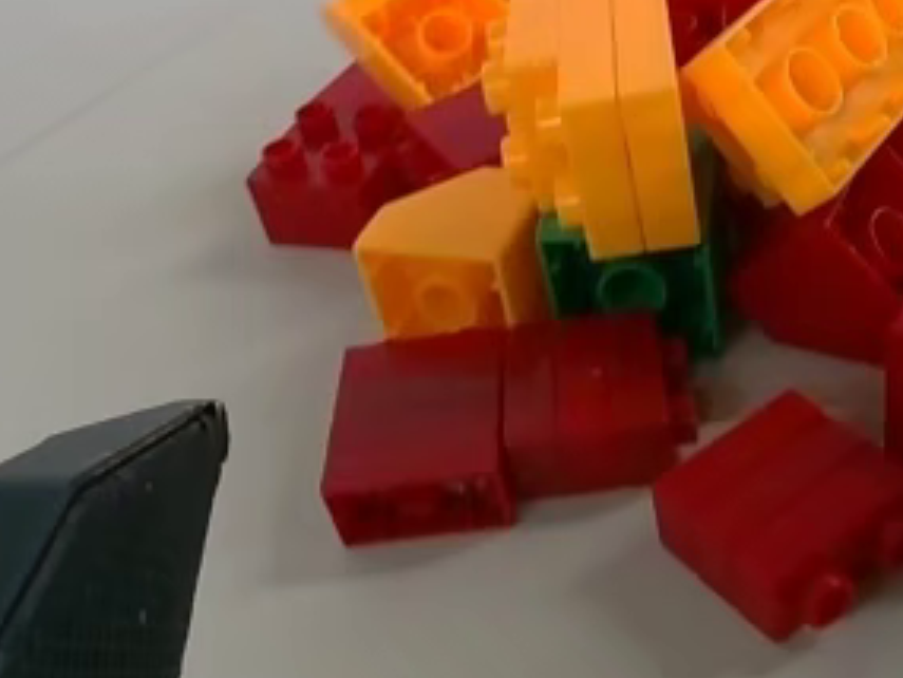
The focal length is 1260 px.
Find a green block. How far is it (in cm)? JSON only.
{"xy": [676, 283], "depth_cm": 21.5}
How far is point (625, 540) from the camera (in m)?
0.20
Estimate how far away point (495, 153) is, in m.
0.24
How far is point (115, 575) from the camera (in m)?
0.08
